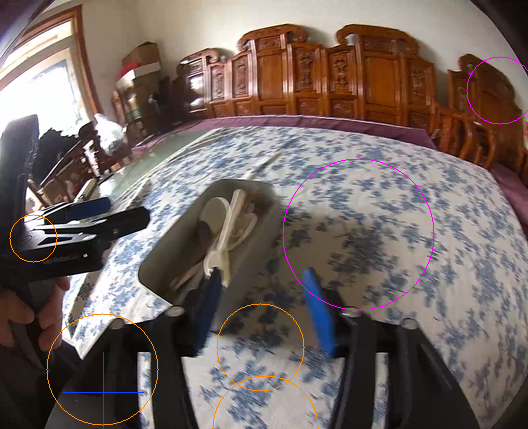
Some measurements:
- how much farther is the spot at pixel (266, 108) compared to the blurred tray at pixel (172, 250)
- 100.0 cm behind.
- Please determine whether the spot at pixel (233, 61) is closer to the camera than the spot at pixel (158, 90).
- Yep
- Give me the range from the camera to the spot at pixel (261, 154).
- Its depth is about 50.5 cm.
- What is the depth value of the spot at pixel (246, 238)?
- It's about 29.3 cm away.
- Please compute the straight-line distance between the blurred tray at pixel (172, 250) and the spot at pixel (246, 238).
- Around 10.8 cm.
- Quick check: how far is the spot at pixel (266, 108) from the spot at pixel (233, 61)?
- That's roughly 49.2 cm.
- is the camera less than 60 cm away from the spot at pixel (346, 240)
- Yep
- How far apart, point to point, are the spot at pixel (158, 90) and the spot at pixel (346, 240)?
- Close to 211.0 cm.
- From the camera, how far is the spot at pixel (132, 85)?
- 123.7 cm, roughly.
